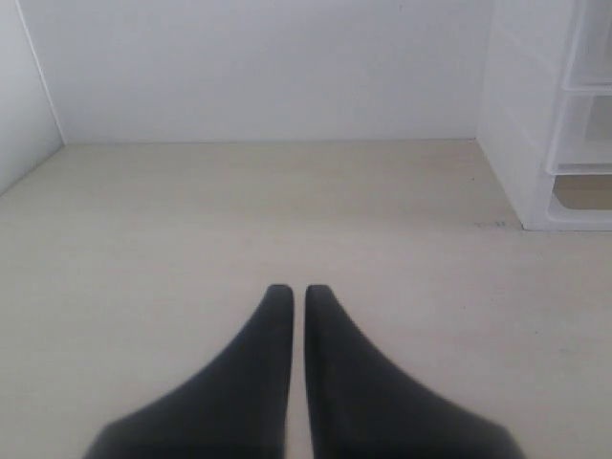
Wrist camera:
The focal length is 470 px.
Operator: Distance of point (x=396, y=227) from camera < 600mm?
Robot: Yep
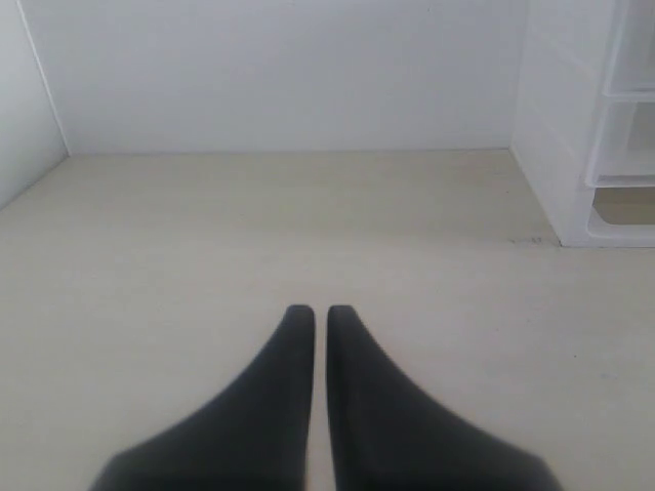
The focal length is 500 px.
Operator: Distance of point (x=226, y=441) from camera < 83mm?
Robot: Yep
